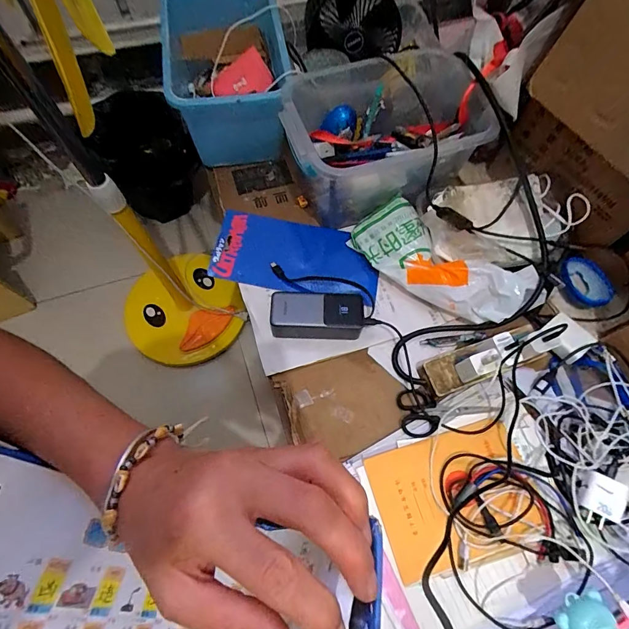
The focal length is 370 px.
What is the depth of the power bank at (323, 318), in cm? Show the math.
Edges: (269, 315), (364, 317)
Real span ≈ 13.5 cm
Apparent span = √((364 - 269)² + (317 - 315)²) = 95 px
Depth = focal length × real span / apparent span = 370 × 13.5 / 95 = 52.6 cm
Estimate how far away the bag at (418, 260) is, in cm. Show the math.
Edges: (360, 223), (521, 308)
Real span ≈ 27.0 cm
Apparent span = √((521 - 360)² + (308 - 223)²) = 182 px
Depth = focal length × real span / apparent span = 370 × 27.0 / 182 = 54.9 cm
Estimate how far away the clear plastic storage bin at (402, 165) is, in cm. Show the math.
Edges: (296, 164), (478, 91)
Real span ≈ 31.0 cm
Apparent span = √((478 - 296)² + (164 - 91)²) = 196 px
Depth = focal length × real span / apparent span = 370 × 31.0 / 196 = 58.5 cm
